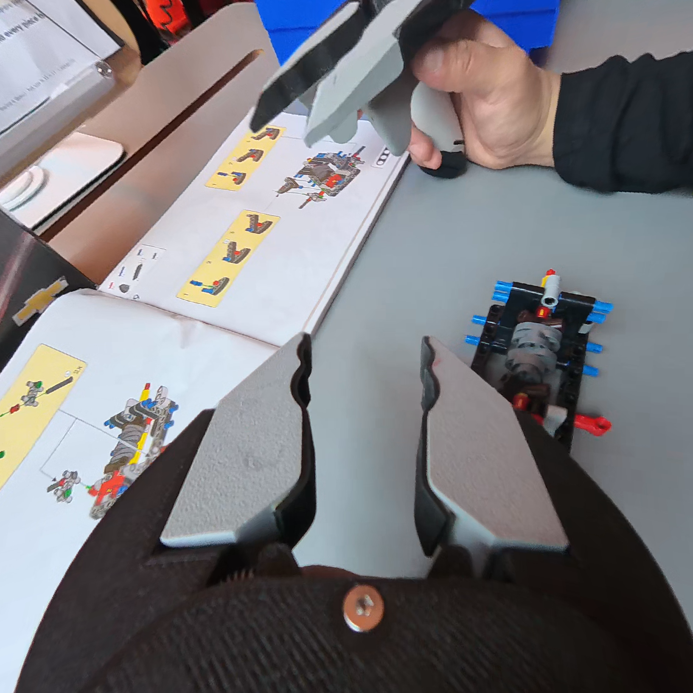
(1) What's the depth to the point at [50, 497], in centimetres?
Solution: Depth: 20.4 centimetres.
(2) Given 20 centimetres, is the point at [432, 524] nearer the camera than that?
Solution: Yes.
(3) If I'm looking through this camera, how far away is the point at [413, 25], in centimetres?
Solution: It's roughly 17.6 centimetres from the lens.
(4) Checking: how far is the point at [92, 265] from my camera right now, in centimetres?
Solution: That's 31.9 centimetres.
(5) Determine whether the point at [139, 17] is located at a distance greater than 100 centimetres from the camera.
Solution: Yes.
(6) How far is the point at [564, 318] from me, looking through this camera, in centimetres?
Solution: I'd estimate 17.6 centimetres.
